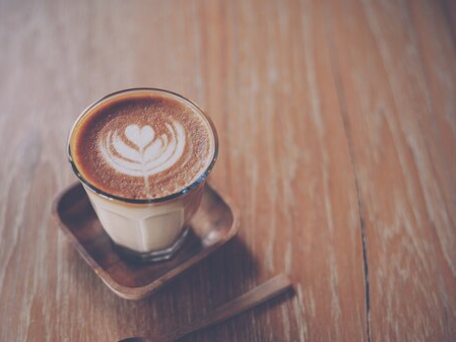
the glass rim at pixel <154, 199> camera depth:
41 cm
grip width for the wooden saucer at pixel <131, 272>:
11 cm
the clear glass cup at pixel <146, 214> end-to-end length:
10 cm
